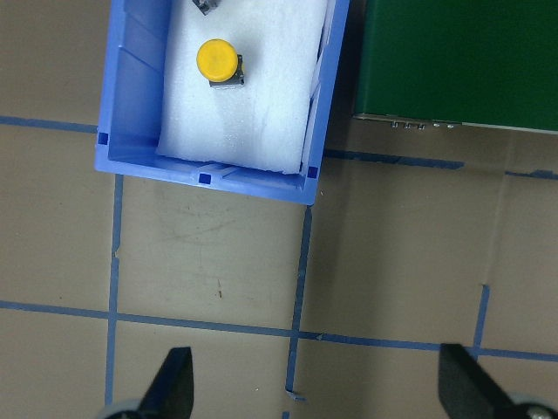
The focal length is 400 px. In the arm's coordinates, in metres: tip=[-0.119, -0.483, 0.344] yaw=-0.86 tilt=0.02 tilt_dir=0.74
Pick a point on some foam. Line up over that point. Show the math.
Foam: at (250, 126)
Spot straight below the gripper: (293, 229)
Gap right in the picture: about -0.048 m
Gap up in the picture: about 0.125 m
Picture right, in the arm's axes = (cos(yaw), sin(yaw)) = (cos(-0.86), sin(-0.86)) = (0.652, -0.758)
Picture up, in the arm's axes = (-sin(yaw), cos(yaw)) = (0.758, 0.652)
Move = gap right * picture right + gap up * picture up = -0.048 * (0.652, -0.758) + 0.125 * (0.758, 0.652) = (0.063, 0.118) m
New position = tip + move = (-0.119, -0.483) + (0.063, 0.118) = (-0.056, -0.365) m
Distance to move = sqrt(0.063^2 + 0.118^2) = 0.134 m
Lined up already (within 0.02 m)? 0.134 >= 0.02, so no
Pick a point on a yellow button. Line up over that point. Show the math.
Yellow button: at (218, 58)
Spot straight below the gripper: (293, 229)
Gap right in the picture: about -0.069 m
Gap up in the picture: about 0.178 m
Picture right, in the arm's axes = (cos(yaw), sin(yaw)) = (cos(-0.86), sin(-0.86)) = (0.652, -0.758)
Picture up, in the arm's axes = (-sin(yaw), cos(yaw)) = (0.758, 0.652)
Move = gap right * picture right + gap up * picture up = -0.069 * (0.652, -0.758) + 0.178 * (0.758, 0.652) = (0.090, 0.168) m
New position = tip + move = (-0.119, -0.483) + (0.090, 0.168) = (-0.029, -0.315) m
Distance to move = sqrt(0.090^2 + 0.168^2) = 0.191 m
Lined up already (within 0.02 m)? 0.191 >= 0.02, so no
